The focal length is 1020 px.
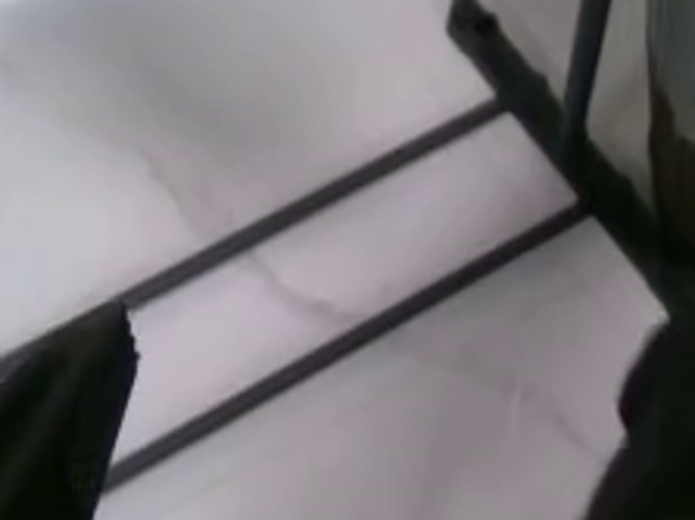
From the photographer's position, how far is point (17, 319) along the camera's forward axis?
0.939 metres

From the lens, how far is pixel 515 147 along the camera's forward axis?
40.00 inches

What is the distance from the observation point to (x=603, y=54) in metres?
0.916

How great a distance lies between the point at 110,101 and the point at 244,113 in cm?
13.2

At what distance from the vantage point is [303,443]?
2.848ft

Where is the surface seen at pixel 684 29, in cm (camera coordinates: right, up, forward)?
(25.1, 17.0, 75.7)

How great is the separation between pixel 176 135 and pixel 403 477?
1.349 ft

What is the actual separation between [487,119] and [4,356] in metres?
0.507

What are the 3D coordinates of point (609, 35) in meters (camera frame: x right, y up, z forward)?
(0.230, 0.194, 0.896)

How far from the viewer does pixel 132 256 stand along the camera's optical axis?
967 millimetres

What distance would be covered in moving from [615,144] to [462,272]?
7.77 inches

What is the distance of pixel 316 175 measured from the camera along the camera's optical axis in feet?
3.304

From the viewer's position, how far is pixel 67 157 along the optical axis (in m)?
1.019

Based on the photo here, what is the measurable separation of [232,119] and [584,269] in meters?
0.375

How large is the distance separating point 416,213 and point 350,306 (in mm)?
117

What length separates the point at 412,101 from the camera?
1.045 meters

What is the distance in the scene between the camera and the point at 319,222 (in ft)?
3.215

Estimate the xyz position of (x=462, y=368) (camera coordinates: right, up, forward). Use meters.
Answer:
(0.104, -0.100, 0.908)
